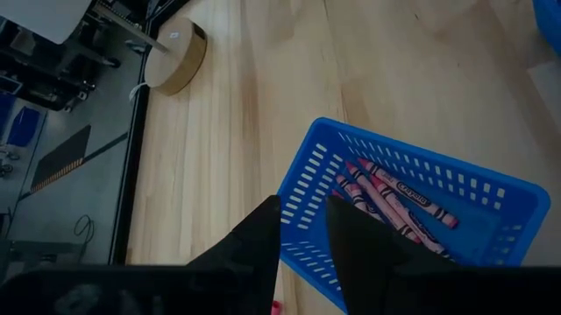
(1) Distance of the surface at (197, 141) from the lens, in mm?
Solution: Approx. 423 millimetres.
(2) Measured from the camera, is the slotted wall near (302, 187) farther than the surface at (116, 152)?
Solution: No.
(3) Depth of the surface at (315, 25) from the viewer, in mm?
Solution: Approx. 350 millimetres.
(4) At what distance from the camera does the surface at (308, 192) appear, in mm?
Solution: Approx. 251 millimetres.
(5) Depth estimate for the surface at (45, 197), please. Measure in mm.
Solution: Approx. 3337 millimetres.
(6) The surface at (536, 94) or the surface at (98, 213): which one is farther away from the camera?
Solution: The surface at (98, 213).
